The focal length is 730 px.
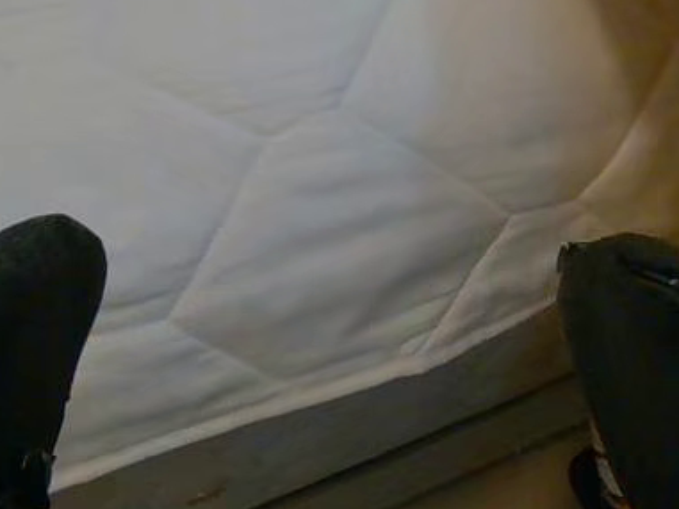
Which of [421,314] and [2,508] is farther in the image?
[421,314]

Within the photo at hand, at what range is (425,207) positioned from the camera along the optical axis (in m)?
0.306

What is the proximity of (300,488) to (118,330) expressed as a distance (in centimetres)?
25.4

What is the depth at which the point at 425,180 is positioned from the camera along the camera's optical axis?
30.4 cm

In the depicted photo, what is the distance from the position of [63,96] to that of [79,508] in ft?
0.633

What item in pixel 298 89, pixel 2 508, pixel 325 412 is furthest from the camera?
pixel 325 412

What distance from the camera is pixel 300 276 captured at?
0.302 meters

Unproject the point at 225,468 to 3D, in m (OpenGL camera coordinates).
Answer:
(-0.061, -0.113, -0.385)

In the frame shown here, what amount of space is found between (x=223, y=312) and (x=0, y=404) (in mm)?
231

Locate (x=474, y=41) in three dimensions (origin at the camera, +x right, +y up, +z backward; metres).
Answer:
(0.056, 0.089, -0.305)

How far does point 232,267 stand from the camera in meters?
0.294

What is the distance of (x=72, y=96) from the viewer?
0.984 feet

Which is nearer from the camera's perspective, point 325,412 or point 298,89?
point 298,89

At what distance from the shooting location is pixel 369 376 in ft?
1.104

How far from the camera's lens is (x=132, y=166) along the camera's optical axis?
292 millimetres

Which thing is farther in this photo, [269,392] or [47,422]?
[269,392]

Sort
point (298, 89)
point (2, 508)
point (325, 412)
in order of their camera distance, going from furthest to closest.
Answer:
point (325, 412) > point (298, 89) > point (2, 508)

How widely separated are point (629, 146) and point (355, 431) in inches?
8.55

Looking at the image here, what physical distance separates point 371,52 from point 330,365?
0.138 m

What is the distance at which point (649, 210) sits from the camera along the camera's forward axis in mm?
331

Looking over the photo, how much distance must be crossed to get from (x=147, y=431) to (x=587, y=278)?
254 millimetres

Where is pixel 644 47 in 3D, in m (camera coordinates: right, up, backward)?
(0.127, 0.087, -0.312)

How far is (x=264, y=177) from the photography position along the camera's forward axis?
0.295 m
